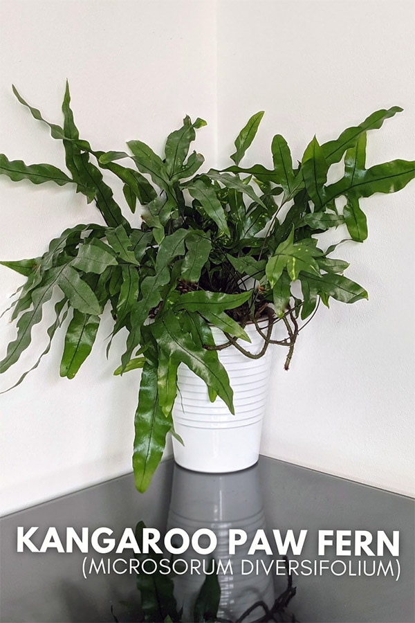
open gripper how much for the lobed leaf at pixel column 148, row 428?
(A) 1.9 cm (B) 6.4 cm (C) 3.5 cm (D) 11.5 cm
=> C
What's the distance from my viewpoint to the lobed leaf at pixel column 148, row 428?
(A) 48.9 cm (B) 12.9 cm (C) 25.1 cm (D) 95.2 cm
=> D
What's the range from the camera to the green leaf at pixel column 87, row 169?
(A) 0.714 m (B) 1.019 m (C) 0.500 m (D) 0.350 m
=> B
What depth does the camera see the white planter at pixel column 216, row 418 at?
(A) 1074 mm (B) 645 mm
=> A
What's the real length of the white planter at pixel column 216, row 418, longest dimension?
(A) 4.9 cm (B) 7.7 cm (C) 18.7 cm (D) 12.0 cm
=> C
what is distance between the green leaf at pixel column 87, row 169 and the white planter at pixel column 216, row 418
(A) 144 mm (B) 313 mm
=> B
